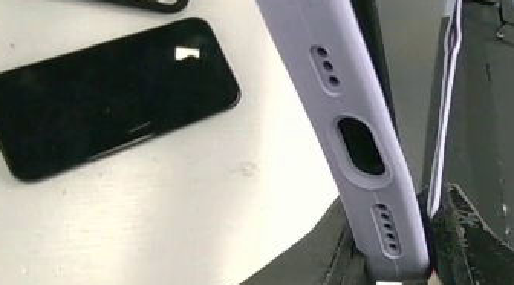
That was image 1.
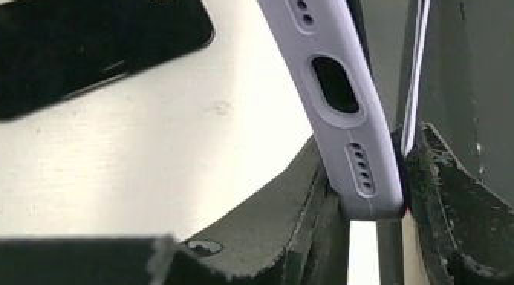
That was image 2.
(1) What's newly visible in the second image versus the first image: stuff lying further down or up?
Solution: down
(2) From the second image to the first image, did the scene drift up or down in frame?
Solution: down
